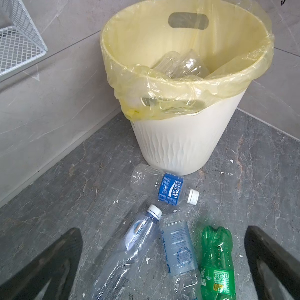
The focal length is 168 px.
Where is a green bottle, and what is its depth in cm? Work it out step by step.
Location: (216, 257)
Endpoints: (199, 264), (232, 262)
Size in pixels = √((232 - 199)² + (264 - 262)²) = 33 px
Real size ≈ 6.0 cm
Distance = focal length · real size / size in pixels = 168 · 6.0 / 33 = 30.5 cm
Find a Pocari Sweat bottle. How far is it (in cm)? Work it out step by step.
Location: (167, 188)
Endpoints: (131, 175), (198, 198)
Size in pixels = √((198 - 131)² + (198 - 175)²) = 71 px
Real size ≈ 16.0 cm
Distance = focal length · real size / size in pixels = 168 · 16.0 / 71 = 37.9 cm
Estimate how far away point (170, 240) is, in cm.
32.6
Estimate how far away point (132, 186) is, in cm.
40.1
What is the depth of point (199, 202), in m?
0.417
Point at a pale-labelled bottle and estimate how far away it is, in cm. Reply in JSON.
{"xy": [179, 249], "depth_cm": 31.7}
